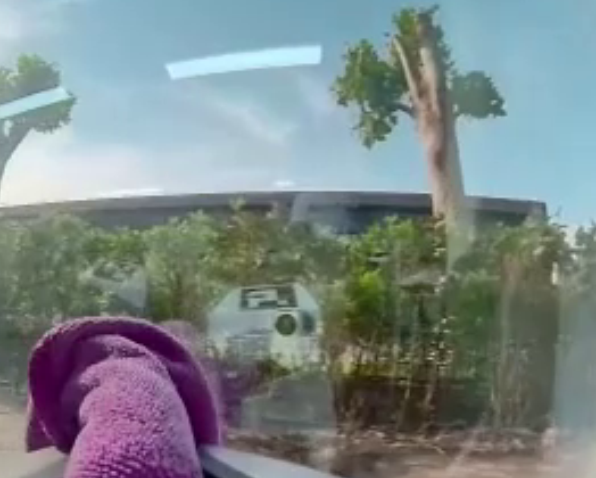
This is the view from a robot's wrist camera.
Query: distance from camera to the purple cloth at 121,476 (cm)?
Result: Around 5.6 cm.
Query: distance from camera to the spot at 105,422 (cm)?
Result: Around 6.5 cm.
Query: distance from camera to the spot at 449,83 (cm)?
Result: Around 22.6 cm.
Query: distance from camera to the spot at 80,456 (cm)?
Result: Around 5.7 cm.
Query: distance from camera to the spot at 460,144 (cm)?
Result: Around 21.8 cm.
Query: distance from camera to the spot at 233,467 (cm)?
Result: Around 7.8 cm.
